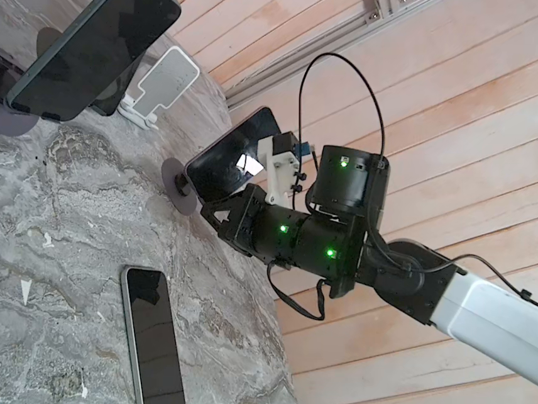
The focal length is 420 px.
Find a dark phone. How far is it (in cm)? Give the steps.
Pixel: (225, 165)
Endpoints: (195, 190), (278, 127)
Size in pixels = √((278 − 195)² + (190 − 127)²) = 104 px
Real size ≈ 14.2 cm
Distance = focal length × real size ÷ size in pixels = 420 × 14.2 ÷ 104 = 57.3 cm
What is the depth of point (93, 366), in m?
0.370
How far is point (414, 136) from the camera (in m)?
0.811
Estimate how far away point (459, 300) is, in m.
0.373
